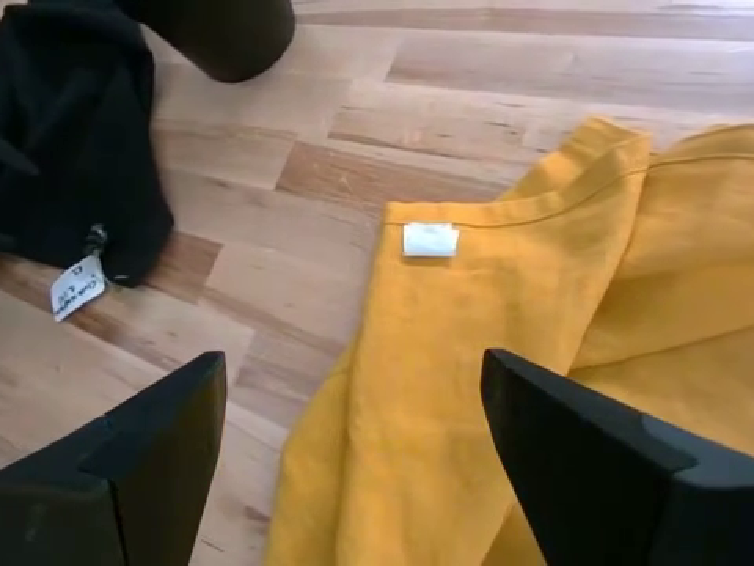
Q: Determine how far the end effector tips are from the yellow cloth near (624, 274). [mm] Number only.
A: 166
Q: Right or left: which way to slide the gripper toward the black cloth near (66, 88)?
A: left
Q: Approach-axis distance from fingertips to the black cloth near (66, 88), please. [mm] Number only.
A: 347
Q: Which way, up or down in its own camera frame, should the end effector shift to point directly at the black cloth near (66, 88)?
A: up
